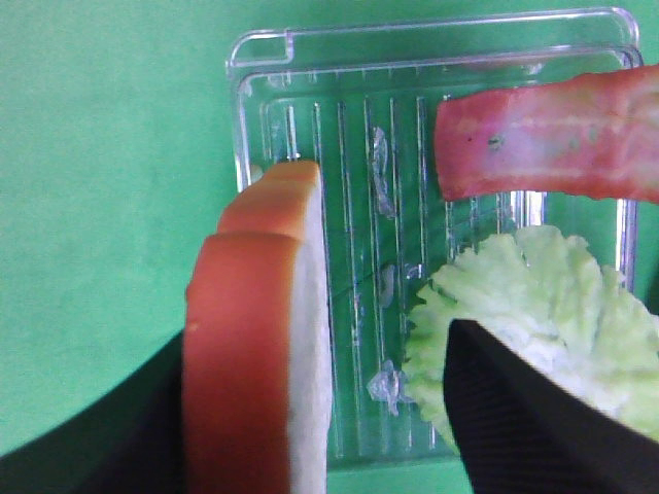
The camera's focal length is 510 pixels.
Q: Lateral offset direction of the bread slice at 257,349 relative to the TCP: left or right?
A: left
